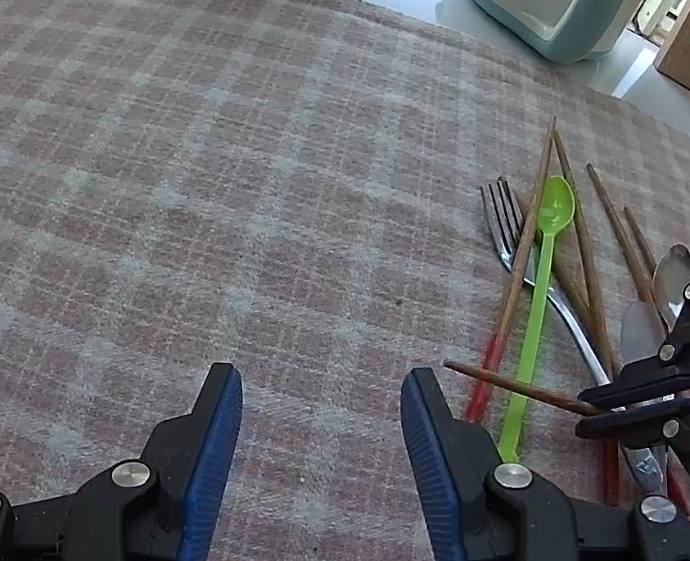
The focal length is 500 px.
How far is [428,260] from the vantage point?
0.24 m

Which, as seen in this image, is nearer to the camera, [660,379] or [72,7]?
[660,379]

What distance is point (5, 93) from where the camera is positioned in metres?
0.23

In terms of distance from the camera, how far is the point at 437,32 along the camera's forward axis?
1.138 ft

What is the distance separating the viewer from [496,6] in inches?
14.59

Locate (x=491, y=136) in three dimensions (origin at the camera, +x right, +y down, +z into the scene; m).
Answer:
(0.093, -0.089, 0.299)

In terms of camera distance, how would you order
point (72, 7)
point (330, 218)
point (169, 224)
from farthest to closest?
1. point (72, 7)
2. point (330, 218)
3. point (169, 224)

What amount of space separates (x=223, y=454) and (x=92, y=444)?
102mm

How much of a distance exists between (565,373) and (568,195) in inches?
4.18

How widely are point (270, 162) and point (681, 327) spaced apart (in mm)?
211

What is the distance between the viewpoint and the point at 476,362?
8.68 inches

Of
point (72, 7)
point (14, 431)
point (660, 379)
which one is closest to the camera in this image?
point (14, 431)

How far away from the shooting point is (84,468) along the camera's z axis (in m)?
0.16

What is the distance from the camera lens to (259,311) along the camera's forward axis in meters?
0.21

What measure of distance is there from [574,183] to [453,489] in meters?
0.27

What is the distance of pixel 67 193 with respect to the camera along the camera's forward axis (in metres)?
0.21

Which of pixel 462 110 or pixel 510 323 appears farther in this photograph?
pixel 462 110

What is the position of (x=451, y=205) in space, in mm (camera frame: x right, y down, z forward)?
(57, -40, 263)

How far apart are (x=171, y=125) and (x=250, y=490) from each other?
184 millimetres

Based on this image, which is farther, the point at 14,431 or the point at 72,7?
the point at 72,7

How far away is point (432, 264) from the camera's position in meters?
0.24

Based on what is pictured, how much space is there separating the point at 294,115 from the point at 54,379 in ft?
0.60

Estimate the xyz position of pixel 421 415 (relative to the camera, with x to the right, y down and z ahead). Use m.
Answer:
(0.015, 0.027, 0.096)
